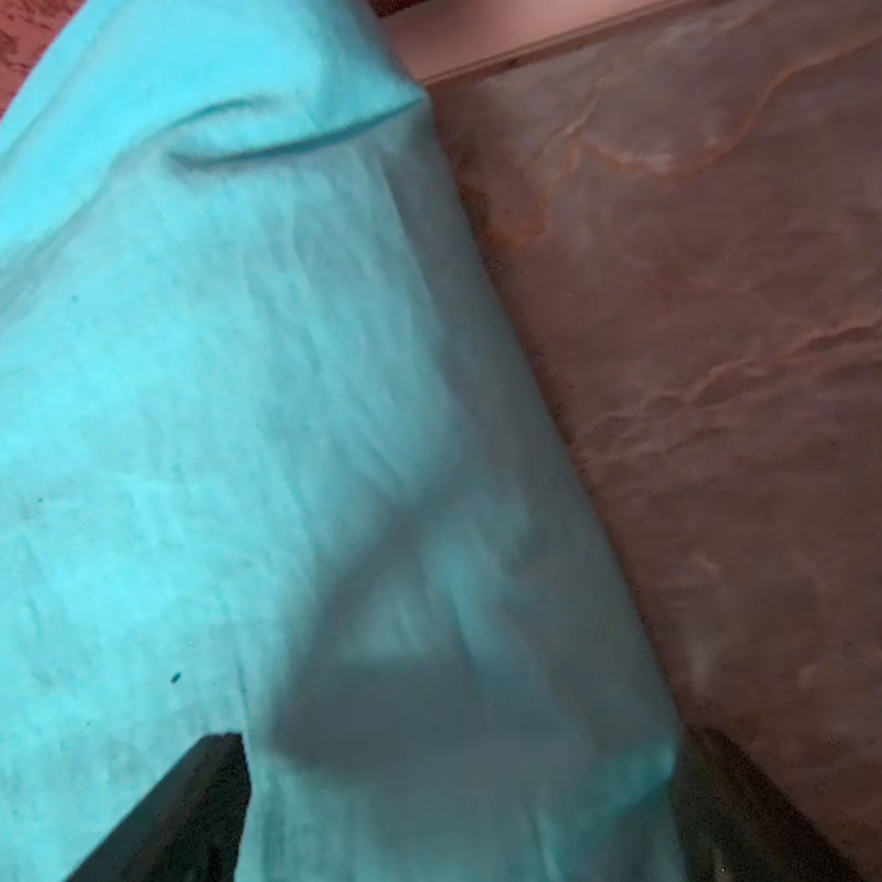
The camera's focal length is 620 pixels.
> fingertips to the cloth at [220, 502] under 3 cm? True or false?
false
